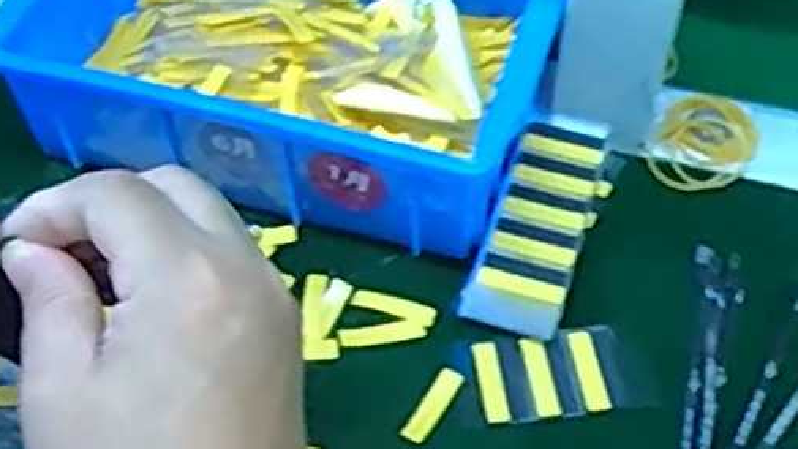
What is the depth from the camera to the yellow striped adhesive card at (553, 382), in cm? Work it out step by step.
Edges: (473, 384), (643, 364)
Real size across the line of sight ≈ 5.9 cm
Apparent size = √((643 − 473)² + (384 − 364)²) = 171 px
Focal length ≈ 1070 px
Depth = focal length × real size ÷ apparent size = 1070 × 5.9 ÷ 171 = 36.9 cm
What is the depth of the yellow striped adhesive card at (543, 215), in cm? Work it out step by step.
Edges: (582, 121), (501, 330)
Real size across the line of sight ≈ 8.3 cm
Apparent size = √((582 − 501)² + (330 − 121)²) = 224 px
Depth = focal length × real size ÷ apparent size = 1070 × 8.3 ÷ 224 = 39.6 cm
